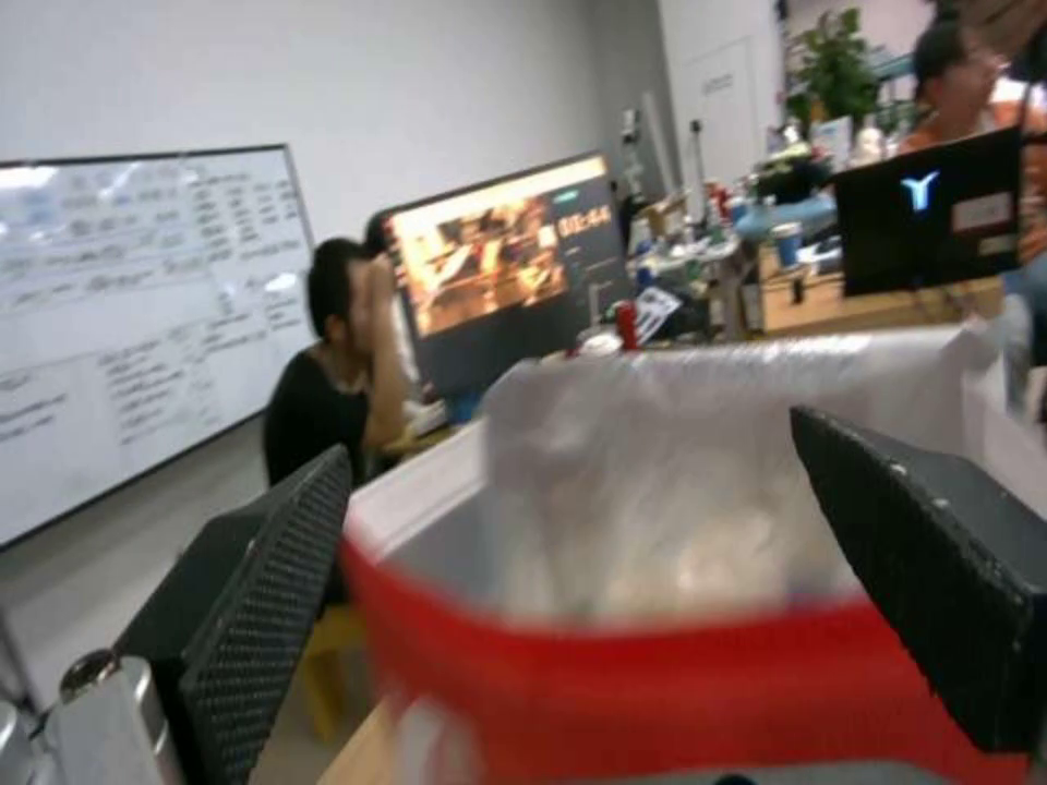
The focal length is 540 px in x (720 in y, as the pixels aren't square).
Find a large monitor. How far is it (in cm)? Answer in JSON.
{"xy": [502, 272], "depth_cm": 139.1}
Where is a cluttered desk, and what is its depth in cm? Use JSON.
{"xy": [829, 294], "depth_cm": 150.3}
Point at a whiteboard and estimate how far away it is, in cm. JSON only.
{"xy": [132, 328], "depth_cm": 201.5}
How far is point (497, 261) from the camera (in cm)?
138.5
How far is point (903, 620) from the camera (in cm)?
8.8
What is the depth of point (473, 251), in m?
1.36
